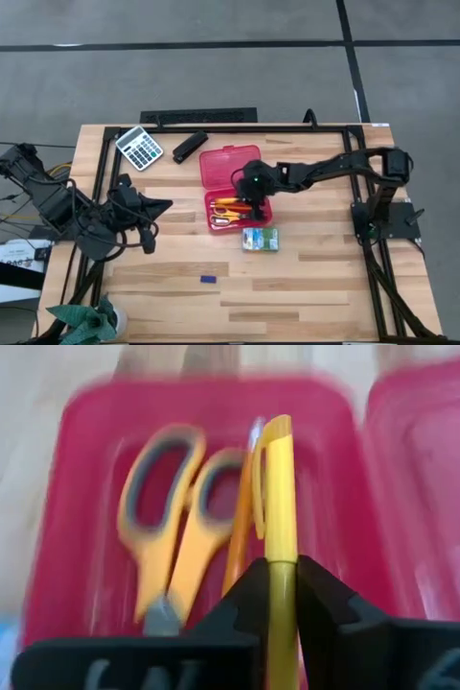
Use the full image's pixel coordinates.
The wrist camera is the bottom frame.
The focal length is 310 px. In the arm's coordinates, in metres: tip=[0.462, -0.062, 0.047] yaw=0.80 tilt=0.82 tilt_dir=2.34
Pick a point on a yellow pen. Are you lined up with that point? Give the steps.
Yellow pen: at (280, 489)
Going straight down, the gripper lands at: (269, 571)
Error right in the image ≈ 0.002 m
Error up in the image ≈ 0.024 m
Image right, in the arm's axes = (cos(yaw), sin(yaw)) = (cos(0.80), sin(0.80)) = (0.697, 0.717)
Image up, in the arm's axes = (-sin(yaw), cos(yaw)) = (-0.717, 0.697)
Move = error right × image right + error up × image up = 0.002 × (0.697, 0.717) + 0.024 × (-0.717, 0.697) = (-0.016, 0.018) m
Goal = tip + move = (0.462, -0.062) + (-0.016, 0.018) = (0.446, -0.044) m
Distance to move = √((-0.016)² + 0.018²) = 0.024 m
Lined up (within 0.02 m)? 0.024 ≥ 0.02, so no
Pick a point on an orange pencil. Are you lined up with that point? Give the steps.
Orange pencil: at (240, 528)
Going straight down, the gripper lands at: (269, 571)
Error right in the image ≈ -0.009 m
Error up in the image ≈ 0.028 m
Image right, in the arm's axes = (cos(yaw), sin(yaw)) = (cos(0.80), sin(0.80)) = (0.697, 0.717)
Image up, in the arm's axes = (-sin(yaw), cos(yaw)) = (-0.717, 0.697)
Move = error right × image right + error up × image up = -0.009 × (0.697, 0.717) + 0.028 × (-0.717, 0.697) = (-0.026, 0.013) m
Goal = tip + move = (0.462, -0.062) + (-0.026, 0.013) = (0.436, -0.049) m
Distance to move = √((-0.026)² + 0.013²) = 0.029 m
Lined up (within 0.02 m)? 0.029 ≥ 0.02, so no
